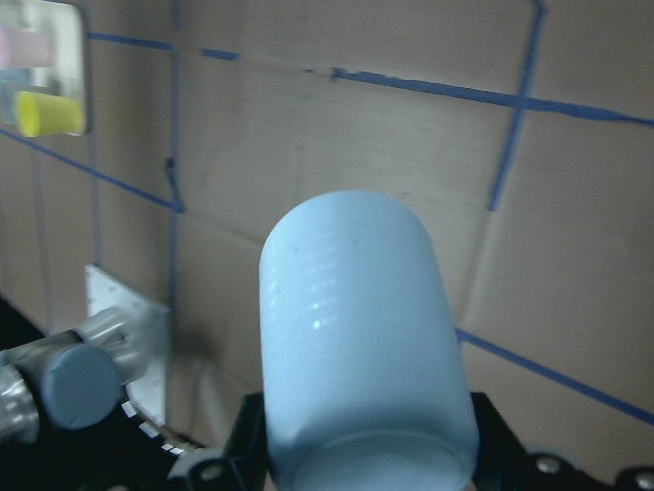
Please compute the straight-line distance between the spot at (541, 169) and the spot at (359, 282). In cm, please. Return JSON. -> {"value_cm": 34.1}
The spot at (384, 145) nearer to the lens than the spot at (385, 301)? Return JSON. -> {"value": false}
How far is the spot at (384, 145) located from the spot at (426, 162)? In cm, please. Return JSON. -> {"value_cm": 5.2}
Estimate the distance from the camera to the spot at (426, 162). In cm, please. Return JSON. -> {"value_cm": 47.9}
